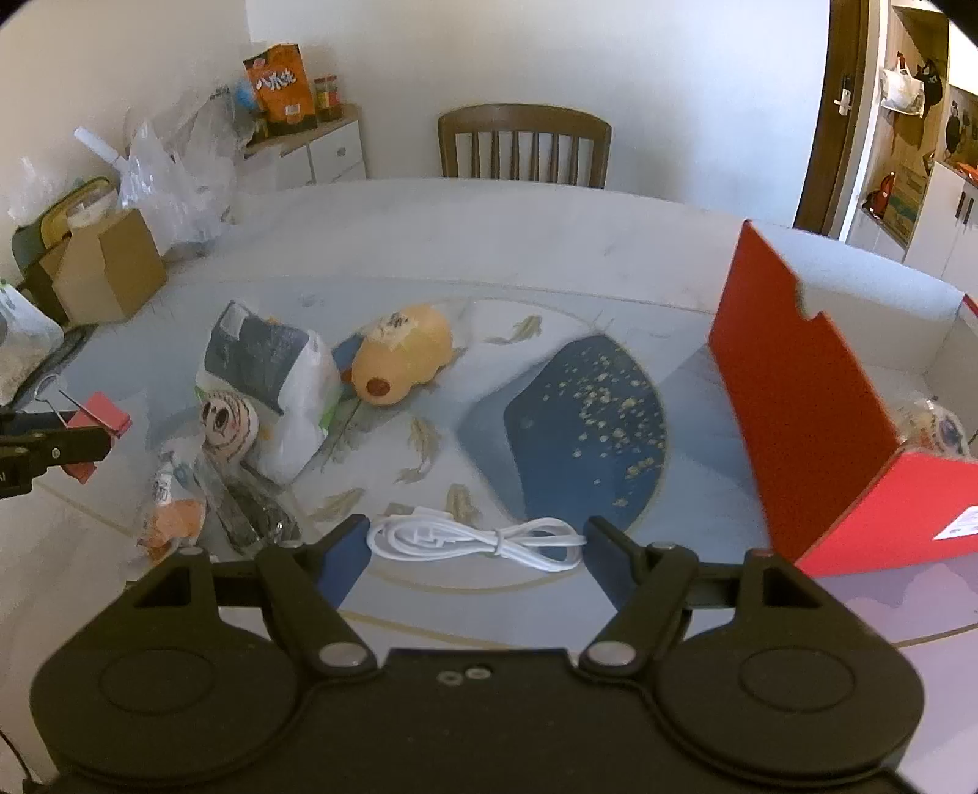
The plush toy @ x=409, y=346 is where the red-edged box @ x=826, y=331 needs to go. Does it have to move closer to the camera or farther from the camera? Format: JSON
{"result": "farther"}
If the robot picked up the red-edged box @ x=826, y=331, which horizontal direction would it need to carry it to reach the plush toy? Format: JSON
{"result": "left"}
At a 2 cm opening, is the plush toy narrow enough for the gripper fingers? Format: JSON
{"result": false}
